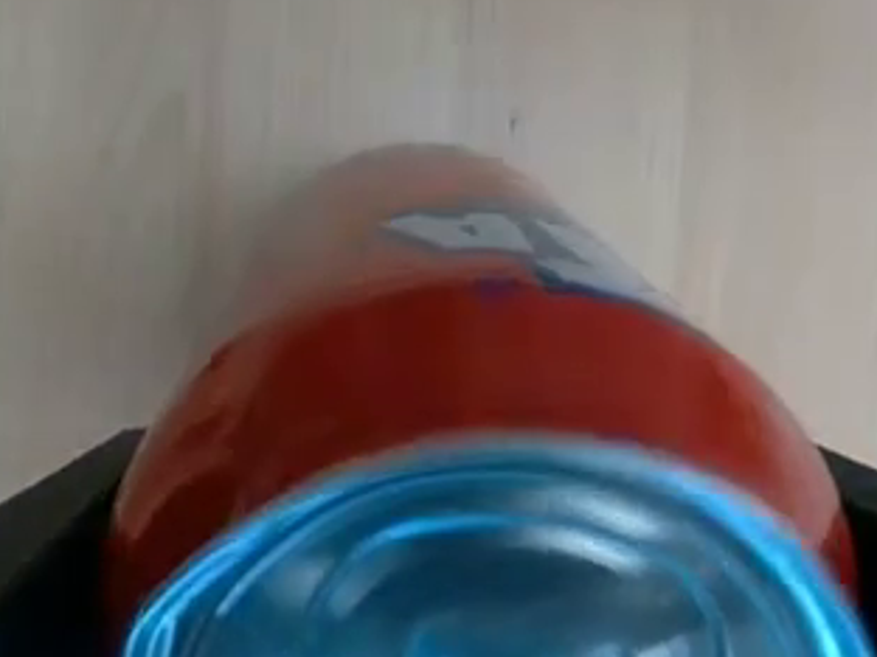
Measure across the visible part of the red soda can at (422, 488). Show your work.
True size ≈ 5.7 cm
Endpoints: (122, 488), (833, 488)
Apparent size = 833 − 122 = 711 px
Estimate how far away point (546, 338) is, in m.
0.065
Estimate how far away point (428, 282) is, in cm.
7.0
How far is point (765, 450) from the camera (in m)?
0.067
